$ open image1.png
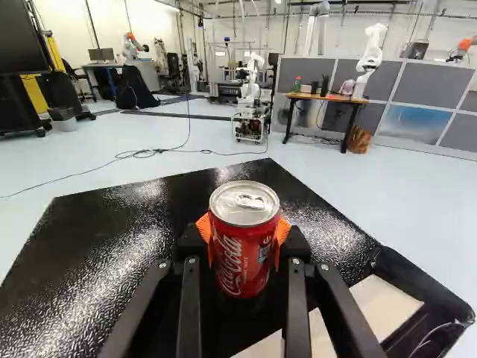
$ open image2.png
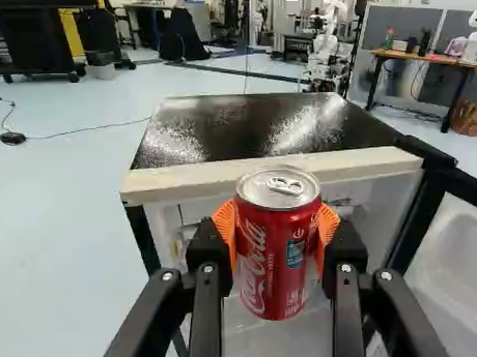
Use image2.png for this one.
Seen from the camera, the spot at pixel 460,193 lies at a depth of 0.32 metres.
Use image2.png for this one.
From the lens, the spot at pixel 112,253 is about 1.27 metres away.
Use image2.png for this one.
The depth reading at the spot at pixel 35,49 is 3.63 metres.
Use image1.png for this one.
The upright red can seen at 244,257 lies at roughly 0.15 metres from the camera.
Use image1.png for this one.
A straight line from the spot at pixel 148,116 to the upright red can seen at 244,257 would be 4.79 metres long.
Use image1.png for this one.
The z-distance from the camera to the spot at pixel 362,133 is 2.57 metres.
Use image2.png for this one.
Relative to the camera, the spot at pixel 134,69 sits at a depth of 4.69 metres.
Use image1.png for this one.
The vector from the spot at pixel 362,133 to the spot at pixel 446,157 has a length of 1.46 metres.
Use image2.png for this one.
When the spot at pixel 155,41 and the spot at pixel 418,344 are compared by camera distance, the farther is the spot at pixel 155,41.
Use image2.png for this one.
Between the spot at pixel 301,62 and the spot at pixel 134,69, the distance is 3.46 metres.
